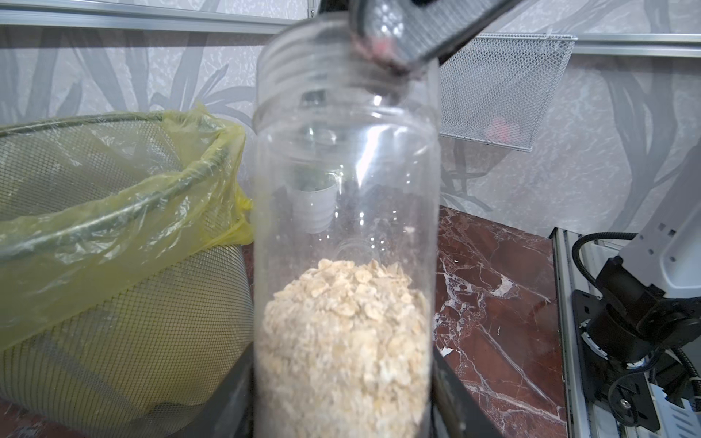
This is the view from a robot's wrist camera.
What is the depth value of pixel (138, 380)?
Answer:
21.4 centimetres
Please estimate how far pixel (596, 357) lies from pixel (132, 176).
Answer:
69.0 centimetres
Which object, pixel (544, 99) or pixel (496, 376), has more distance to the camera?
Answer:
pixel (544, 99)
